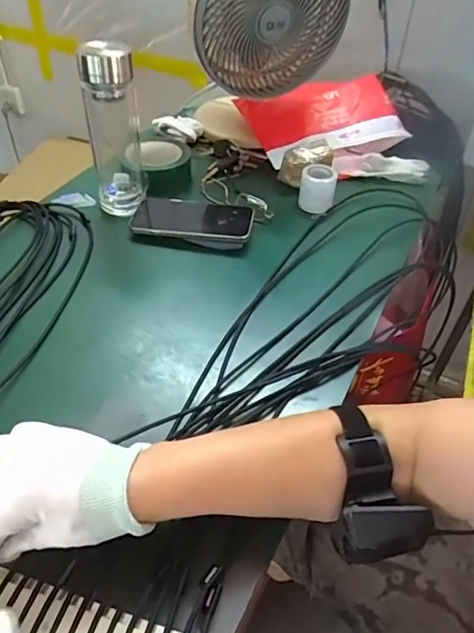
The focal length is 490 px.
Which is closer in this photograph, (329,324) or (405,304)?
(329,324)

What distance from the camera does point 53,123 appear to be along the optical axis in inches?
60.56

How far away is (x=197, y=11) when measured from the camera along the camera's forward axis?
0.659 m

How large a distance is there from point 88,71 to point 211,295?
293mm

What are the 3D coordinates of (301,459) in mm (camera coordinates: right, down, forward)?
(48, 106, 359)

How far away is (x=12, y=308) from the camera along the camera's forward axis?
550 mm

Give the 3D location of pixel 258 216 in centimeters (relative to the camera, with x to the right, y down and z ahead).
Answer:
(3.0, -13.9, 67.5)

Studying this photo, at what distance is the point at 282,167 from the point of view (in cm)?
73.4

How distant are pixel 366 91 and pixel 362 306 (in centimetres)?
45.0

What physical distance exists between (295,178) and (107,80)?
0.960ft

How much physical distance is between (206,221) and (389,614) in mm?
476

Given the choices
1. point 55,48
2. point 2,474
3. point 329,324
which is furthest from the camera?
point 55,48

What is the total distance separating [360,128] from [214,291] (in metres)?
0.429

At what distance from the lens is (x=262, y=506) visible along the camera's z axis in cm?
35.6

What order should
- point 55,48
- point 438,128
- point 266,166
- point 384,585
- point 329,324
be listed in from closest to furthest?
point 384,585 < point 329,324 < point 266,166 < point 438,128 < point 55,48

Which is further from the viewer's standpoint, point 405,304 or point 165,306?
point 405,304

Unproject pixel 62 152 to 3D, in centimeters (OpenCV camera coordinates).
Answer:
(-44.9, -42.1, 124.9)

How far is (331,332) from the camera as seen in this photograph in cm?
54.6

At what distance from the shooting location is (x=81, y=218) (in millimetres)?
659

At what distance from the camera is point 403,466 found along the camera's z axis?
0.355 metres

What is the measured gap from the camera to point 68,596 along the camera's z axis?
0.338 m

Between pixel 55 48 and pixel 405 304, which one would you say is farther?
pixel 55 48

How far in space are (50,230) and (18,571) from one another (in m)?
0.431
